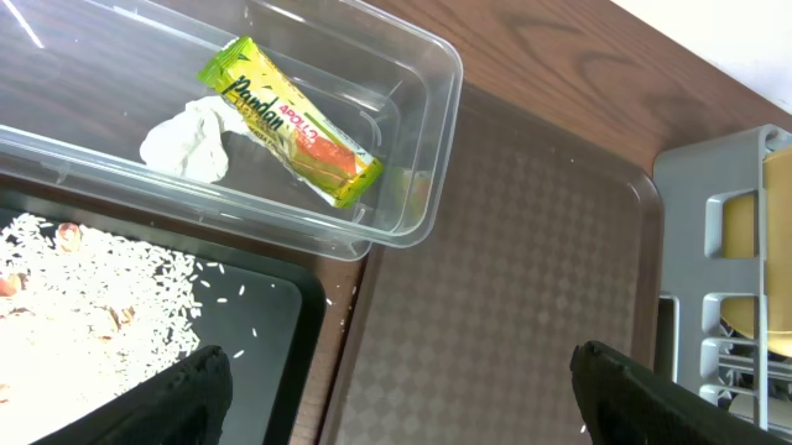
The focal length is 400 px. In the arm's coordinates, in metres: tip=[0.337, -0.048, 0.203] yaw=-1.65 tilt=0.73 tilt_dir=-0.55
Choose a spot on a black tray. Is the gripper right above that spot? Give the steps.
Black tray: pixel (281, 308)
Spot straight below the gripper: (286, 318)
Gap right in the image ≈ -0.004 m
Gap up in the image ≈ 0.008 m
Image right, in the arm's axes = (cos(yaw), sin(yaw)) = (cos(-1.65), sin(-1.65)) = (-0.079, -0.997)
Image up, in the arm's axes = (-sin(yaw), cos(yaw)) = (0.997, -0.079)
Move = gap right * image right + gap up * image up = -0.004 * (-0.079, -0.997) + 0.008 * (0.997, -0.079) = (0.008, 0.003) m
Target = tip + move = (0.337, -0.048) + (0.008, 0.003) = (0.345, -0.045) m
Distance to move = sqrt(0.008^2 + 0.003^2) = 0.009 m
Lined up (within 0.02 m)? 0.009 < 0.02, so yes
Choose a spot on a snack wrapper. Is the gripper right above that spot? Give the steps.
Snack wrapper: pixel (312, 147)
Spot straight below the gripper: (286, 318)
Gap right in the image ≈ 0.009 m
Gap up in the image ≈ 0.124 m
Image right, in the arm's axes = (cos(yaw), sin(yaw)) = (cos(-1.65), sin(-1.65)) = (-0.079, -0.997)
Image up, in the arm's axes = (-sin(yaw), cos(yaw)) = (0.997, -0.079)
Move = gap right * image right + gap up * image up = 0.009 * (-0.079, -0.997) + 0.124 * (0.997, -0.079) = (0.123, -0.019) m
Target = tip + move = (0.337, -0.048) + (0.123, -0.019) = (0.460, -0.067) m
Distance to move = sqrt(0.123^2 + (-0.019)^2) = 0.124 m
Lined up (within 0.02 m)? 0.124 >= 0.02, so no
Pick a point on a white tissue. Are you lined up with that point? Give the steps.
White tissue: pixel (182, 152)
Spot straight below the gripper: (286, 318)
Gap right in the image ≈ -0.072 m
Gap up in the image ≈ 0.103 m
Image right, in the arm's axes = (cos(yaw), sin(yaw)) = (cos(-1.65), sin(-1.65)) = (-0.079, -0.997)
Image up, in the arm's axes = (-sin(yaw), cos(yaw)) = (0.997, -0.079)
Move = gap right * image right + gap up * image up = -0.072 * (-0.079, -0.997) + 0.103 * (0.997, -0.079) = (0.108, 0.064) m
Target = tip + move = (0.337, -0.048) + (0.108, 0.064) = (0.445, 0.016) m
Distance to move = sqrt(0.108^2 + 0.064^2) = 0.126 m
Lined up (within 0.02 m)? 0.126 >= 0.02, so no
